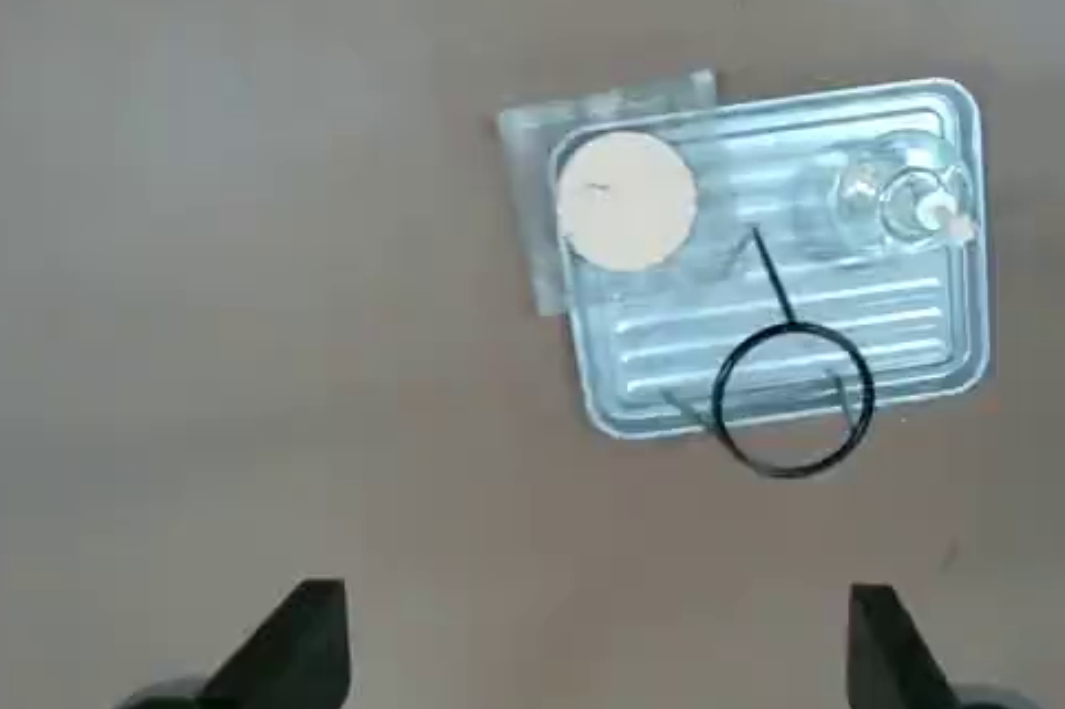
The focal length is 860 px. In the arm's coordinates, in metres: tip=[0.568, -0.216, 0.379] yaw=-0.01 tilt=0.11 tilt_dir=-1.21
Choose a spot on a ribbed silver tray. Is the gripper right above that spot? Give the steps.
Ribbed silver tray: pixel (652, 334)
Going straight down, the gripper lands at: (621, 263)
Gap right in the picture ≈ 0.019 m
Gap up in the picture ≈ -0.047 m
Picture right, in the arm's axes = (cos(yaw), sin(yaw)) = (cos(-0.01), sin(-0.01)) = (1.000, -0.010)
Picture up, in the arm's axes = (-sin(yaw), cos(yaw)) = (0.010, 1.000)
Move = gap right × picture right + gap up × picture up = 0.019 × (1.000, -0.010) + (-0.047) × (0.010, 1.000) = (0.019, -0.047) m
New position = tip + move = (0.568, -0.216) + (0.019, -0.047) = (0.587, -0.263) m
Distance to move = √(0.019² + (-0.047)²) = 0.051 m
Lined up (within 0.02 m)? 0.051 ≥ 0.02, so no
